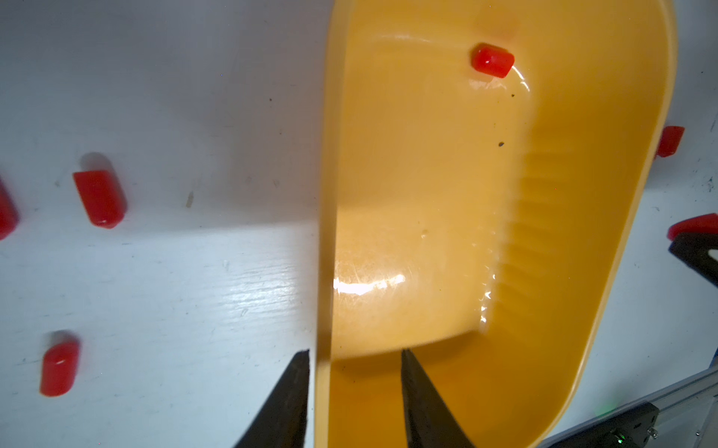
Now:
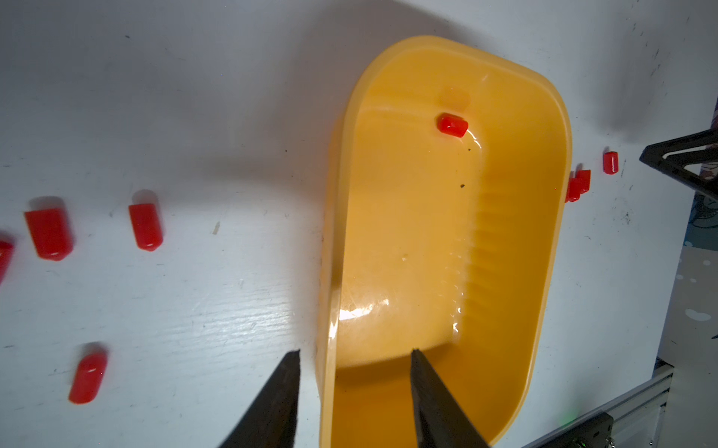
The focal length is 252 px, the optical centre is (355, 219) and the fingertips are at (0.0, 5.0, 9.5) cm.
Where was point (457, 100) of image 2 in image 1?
[500, 23]
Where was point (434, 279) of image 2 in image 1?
[460, 259]
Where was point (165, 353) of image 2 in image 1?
[145, 341]
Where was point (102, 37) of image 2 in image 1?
out of view
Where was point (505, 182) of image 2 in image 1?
[563, 137]
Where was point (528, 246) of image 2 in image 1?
[590, 221]
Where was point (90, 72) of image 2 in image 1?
out of view
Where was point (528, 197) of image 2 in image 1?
[596, 156]
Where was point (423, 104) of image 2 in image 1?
[454, 30]
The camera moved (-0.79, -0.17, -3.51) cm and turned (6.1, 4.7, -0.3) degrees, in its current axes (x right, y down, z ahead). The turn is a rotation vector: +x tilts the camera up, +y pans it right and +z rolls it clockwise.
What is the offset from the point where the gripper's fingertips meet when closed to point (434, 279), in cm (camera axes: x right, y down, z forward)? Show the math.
Match in image 1: (460, 259)
Lens distortion: small
Corrected for the turn = (460, 259) rotated by (-6.1, -4.7, 0.3) degrees = (438, 286)
Parallax in y = 286 − 279 = 7 px, too small to triangulate
Estimated depth ≈ 21.8 cm
Right of the camera ≈ 6.8 cm
Down from the camera ≈ 4.8 cm
From the fingertips = (right, down, depth) − fingertips = (6.8, 4.8, 21.8) − (0.0, 5.0, 9.5) = (6.8, -0.2, 12.3) cm
If I closed now, would that point be between the fingertips? no
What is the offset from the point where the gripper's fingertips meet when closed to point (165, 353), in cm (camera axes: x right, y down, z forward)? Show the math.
Match in image 1: (145, 341)
Lens distortion: small
Corrected for the turn = (145, 341) rotated by (-6.1, -4.7, 0.3) degrees = (91, 387)
Parallax in x = 91 − 165 = -74 px
Pixels from centre = 91 − 355 = -264 px
Depth = (focal length × move right − pixels from centre × move ahead) ÷ parallax = (252 × (-0.79) − (-264) × (-3.51)) ÷ (-74) = (-199.08 − 926.64) ÷ (-74) = -1125.72 ÷ (-74) = 15.2 cm
Right of the camera ≈ -11.5 cm
Down from the camera ≈ 7.6 cm
From the fingertips = (right, down, depth) − fingertips = (-11.5, 7.6, 15.2) − (0.0, 5.0, 9.5) = (-11.5, 2.6, 5.7) cm
If I closed now, would that point be between the fingertips? no
